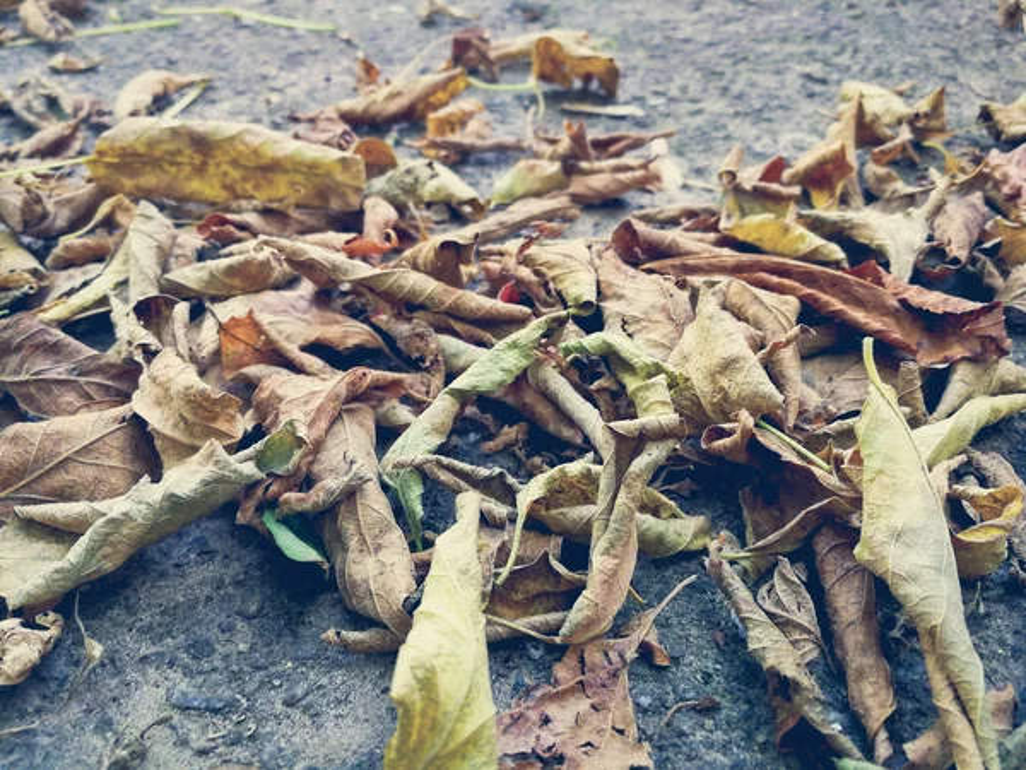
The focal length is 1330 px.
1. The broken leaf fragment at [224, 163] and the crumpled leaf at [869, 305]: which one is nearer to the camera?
the crumpled leaf
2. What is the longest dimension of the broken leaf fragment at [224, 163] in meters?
approximately 0.07 m
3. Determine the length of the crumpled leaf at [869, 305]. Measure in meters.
approximately 0.09 m
